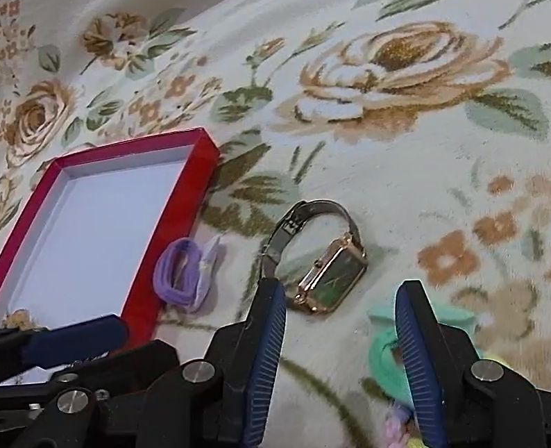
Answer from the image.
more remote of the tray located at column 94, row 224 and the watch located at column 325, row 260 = The tray
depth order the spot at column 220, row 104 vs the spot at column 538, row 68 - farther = The spot at column 220, row 104
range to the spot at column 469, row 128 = 20 centimeters
